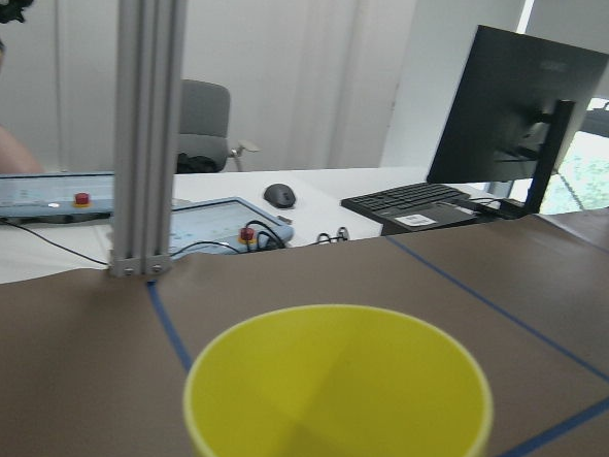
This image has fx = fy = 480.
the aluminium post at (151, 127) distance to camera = 524 mm
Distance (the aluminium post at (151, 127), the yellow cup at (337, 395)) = 455 mm
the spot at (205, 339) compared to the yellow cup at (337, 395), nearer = the yellow cup at (337, 395)
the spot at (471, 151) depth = 1029 mm
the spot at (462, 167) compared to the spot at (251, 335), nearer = the spot at (251, 335)
